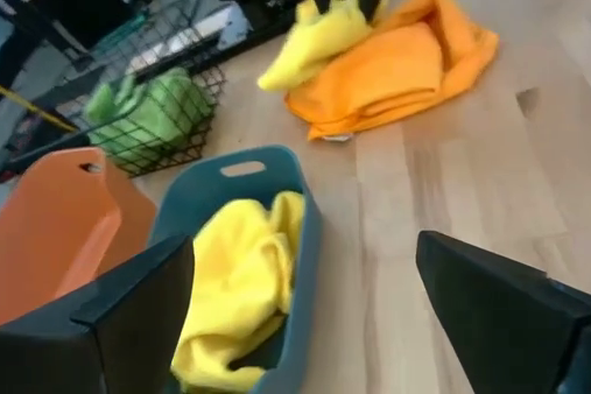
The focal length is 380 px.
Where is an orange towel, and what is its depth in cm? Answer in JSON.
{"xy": [419, 62], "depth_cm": 35.9}
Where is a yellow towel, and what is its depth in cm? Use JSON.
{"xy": [247, 238], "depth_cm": 30.8}
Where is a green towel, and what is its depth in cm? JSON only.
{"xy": [167, 104], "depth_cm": 48.1}
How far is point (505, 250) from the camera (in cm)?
26.6
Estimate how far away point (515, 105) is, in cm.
32.4
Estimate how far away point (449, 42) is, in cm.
36.3
